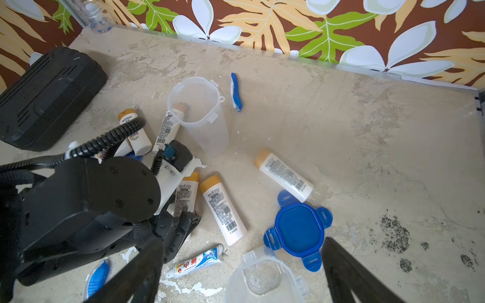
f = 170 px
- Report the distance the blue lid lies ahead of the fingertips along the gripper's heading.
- 15.3 cm.
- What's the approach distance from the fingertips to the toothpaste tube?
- 11.8 cm.
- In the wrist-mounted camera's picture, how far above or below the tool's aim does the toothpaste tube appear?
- 20.1 cm down.
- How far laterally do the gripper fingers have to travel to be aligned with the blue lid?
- 10.1 cm right.
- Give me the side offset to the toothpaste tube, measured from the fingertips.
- 7.8 cm left.
